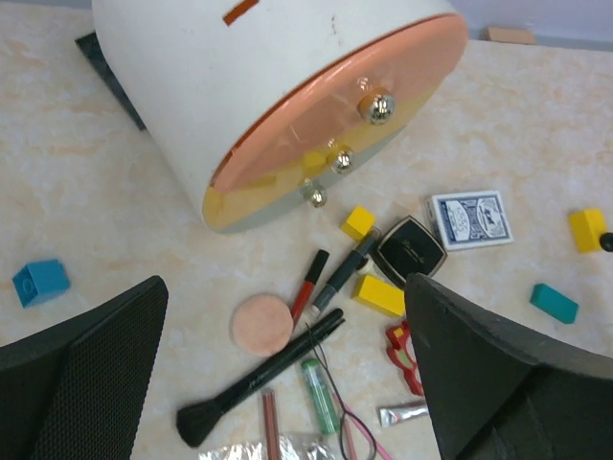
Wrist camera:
1. Teleop here, how wide is the blue block at <40, 280> so I can set the jaws?
44 mm
